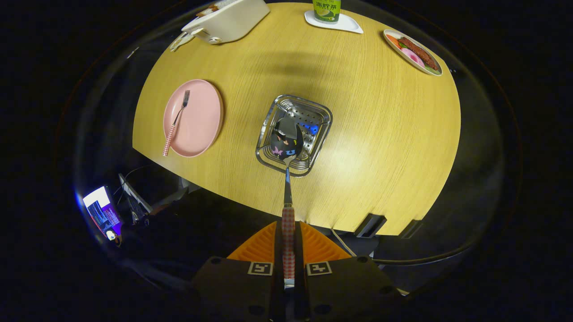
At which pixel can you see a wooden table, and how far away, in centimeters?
(x=380, y=134), 23 centimetres
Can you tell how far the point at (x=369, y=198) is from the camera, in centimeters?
28 centimetres
